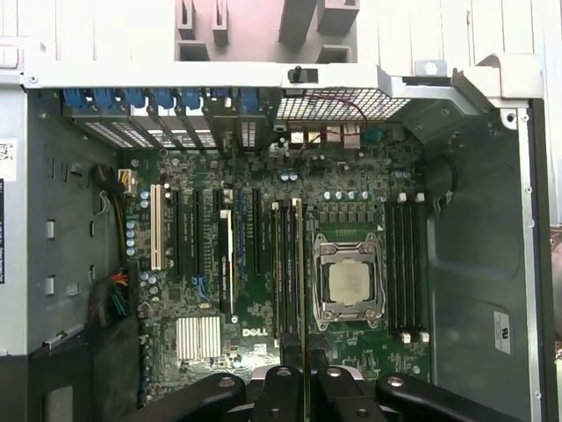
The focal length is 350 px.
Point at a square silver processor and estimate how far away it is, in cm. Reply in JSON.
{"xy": [349, 281], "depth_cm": 36.6}
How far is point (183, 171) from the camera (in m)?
0.365
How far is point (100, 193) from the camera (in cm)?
30.8
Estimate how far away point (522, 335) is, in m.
0.249
